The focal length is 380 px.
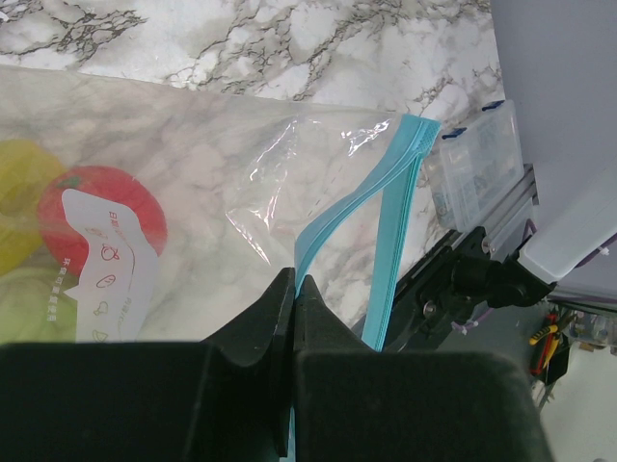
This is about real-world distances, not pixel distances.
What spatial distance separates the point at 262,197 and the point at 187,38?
0.499ft

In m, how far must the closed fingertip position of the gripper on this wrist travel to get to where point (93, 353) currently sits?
0.118

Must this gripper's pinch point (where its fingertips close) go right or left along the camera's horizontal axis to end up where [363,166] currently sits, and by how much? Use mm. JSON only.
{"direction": "right", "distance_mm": 69}

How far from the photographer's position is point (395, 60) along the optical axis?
1.560 ft

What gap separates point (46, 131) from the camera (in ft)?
0.854

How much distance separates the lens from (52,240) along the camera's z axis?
10.48 inches

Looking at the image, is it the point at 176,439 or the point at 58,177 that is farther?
the point at 58,177

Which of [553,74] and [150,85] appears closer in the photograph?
[150,85]

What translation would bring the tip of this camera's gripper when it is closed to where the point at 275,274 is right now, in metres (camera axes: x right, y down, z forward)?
(-0.031, 0.022, 0.243)

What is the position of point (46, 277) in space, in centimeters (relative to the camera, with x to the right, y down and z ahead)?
(-18.8, 3.0, 26.5)

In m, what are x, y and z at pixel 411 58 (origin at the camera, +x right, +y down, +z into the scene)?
(0.132, -0.234, 0.494)

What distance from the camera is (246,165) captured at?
0.359 meters

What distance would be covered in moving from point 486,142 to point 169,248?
46.8 cm

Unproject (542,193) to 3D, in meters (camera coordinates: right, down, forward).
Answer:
(0.465, -0.084, 0.753)

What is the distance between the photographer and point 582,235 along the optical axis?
41.1 cm

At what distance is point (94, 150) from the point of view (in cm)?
28.0

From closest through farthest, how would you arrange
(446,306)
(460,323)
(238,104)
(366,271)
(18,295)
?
(18,295), (238,104), (366,271), (446,306), (460,323)

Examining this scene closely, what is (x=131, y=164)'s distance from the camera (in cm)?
29.7

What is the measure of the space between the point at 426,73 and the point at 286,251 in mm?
327

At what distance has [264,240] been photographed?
1.240ft

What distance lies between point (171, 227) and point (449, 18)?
0.493 meters

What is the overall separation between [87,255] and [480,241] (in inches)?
22.65

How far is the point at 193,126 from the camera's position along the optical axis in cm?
32.4

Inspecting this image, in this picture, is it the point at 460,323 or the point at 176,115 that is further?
the point at 460,323

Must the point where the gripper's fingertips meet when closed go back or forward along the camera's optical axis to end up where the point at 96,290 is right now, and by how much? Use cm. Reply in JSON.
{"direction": "forward", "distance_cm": 13.4}

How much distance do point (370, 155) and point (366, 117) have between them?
0.045 meters

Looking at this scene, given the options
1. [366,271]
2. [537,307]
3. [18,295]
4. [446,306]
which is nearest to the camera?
[18,295]
